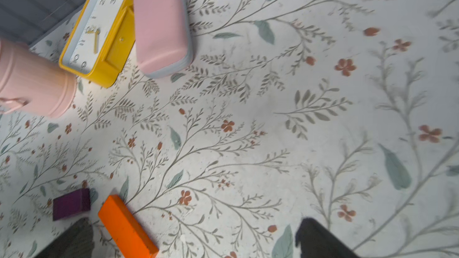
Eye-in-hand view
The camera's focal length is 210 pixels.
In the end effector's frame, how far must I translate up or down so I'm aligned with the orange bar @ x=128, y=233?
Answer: 14.0 cm down
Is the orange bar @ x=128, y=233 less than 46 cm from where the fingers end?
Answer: yes
